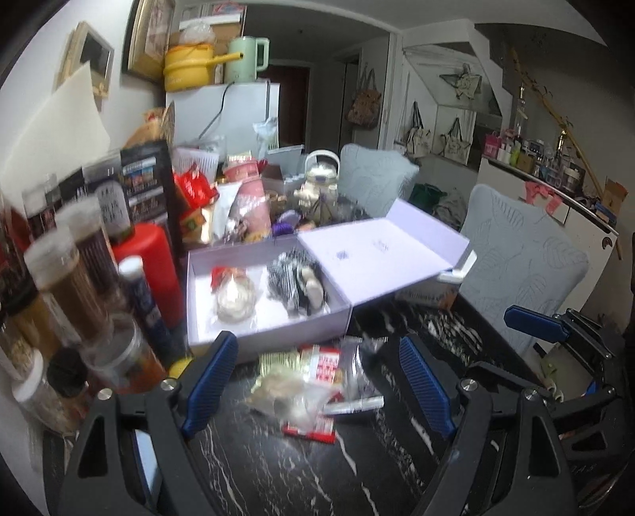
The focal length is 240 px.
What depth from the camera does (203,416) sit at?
0.07 m

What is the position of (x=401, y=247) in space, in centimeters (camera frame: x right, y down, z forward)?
(16.3, -3.9, 44.7)

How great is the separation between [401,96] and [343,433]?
2297mm

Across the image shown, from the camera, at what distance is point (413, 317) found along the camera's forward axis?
0.40 m

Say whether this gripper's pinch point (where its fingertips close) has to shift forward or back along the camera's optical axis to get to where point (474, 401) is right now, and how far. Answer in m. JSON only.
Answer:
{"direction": "back", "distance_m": 0.070}

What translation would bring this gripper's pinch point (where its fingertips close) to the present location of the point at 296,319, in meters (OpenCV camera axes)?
(-0.031, 0.045, 0.246)

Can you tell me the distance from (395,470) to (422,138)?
7.868 feet

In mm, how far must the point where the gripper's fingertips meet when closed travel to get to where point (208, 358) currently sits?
61

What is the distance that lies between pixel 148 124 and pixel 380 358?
21.33 inches

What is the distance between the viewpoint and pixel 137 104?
1.824 ft

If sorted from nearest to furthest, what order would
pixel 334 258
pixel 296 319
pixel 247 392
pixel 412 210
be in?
pixel 247 392
pixel 296 319
pixel 334 258
pixel 412 210

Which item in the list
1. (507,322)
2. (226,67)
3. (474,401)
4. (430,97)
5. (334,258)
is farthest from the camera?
(430,97)

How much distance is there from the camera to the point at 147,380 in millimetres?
201

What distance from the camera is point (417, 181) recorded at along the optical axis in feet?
7.14

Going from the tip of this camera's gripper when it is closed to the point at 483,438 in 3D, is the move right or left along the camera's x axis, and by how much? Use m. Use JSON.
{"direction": "right", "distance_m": 0.049}

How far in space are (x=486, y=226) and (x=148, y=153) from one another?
0.85 meters

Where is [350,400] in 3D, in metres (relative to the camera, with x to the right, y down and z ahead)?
(0.038, 0.148, 0.243)

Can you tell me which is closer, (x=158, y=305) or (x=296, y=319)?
(x=158, y=305)

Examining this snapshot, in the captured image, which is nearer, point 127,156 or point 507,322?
point 507,322

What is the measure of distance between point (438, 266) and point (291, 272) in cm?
25.7

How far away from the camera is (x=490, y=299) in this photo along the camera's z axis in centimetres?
56.5

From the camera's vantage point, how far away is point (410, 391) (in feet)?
0.92

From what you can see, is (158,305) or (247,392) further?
(158,305)

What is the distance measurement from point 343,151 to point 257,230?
65.0 cm

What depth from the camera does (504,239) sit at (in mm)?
550

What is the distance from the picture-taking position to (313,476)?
188 millimetres

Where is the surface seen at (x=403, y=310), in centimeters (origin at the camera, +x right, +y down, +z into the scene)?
(15.6, 7.5, 41.3)
